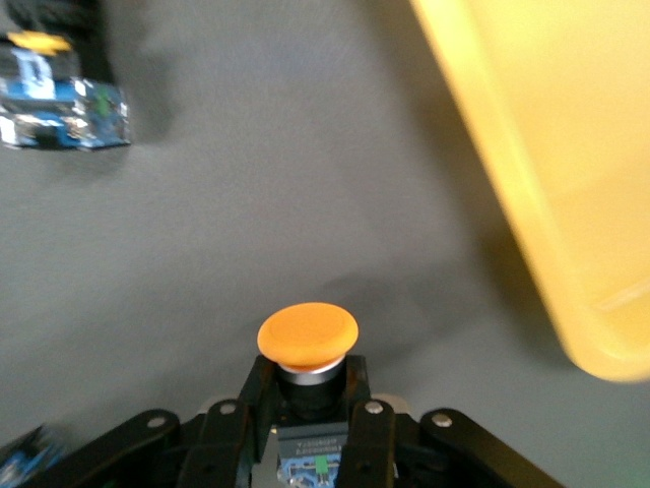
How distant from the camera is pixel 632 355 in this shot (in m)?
0.19

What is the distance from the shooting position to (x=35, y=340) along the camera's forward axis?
203 mm

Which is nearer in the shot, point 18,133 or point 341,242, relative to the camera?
point 18,133

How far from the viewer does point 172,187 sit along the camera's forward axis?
7.33 inches

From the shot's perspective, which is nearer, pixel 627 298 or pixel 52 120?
pixel 52 120

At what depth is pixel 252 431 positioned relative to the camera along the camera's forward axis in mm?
122

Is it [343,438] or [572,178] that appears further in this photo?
[572,178]

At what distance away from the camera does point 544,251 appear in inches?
6.80

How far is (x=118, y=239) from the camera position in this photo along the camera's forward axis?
0.19 metres

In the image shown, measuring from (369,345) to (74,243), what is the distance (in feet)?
0.52

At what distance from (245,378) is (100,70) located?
0.16 metres

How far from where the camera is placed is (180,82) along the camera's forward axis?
0.17 metres

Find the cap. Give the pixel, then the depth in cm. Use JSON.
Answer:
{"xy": [307, 337], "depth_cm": 14.3}

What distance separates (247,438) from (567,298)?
6.06 inches

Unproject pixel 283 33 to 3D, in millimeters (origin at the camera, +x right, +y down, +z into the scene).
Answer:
(-19, -93, 171)

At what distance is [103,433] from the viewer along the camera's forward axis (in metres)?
0.22

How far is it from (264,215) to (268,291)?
0.04 metres

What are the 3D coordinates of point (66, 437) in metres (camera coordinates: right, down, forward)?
(-0.147, 0.108, 0.220)
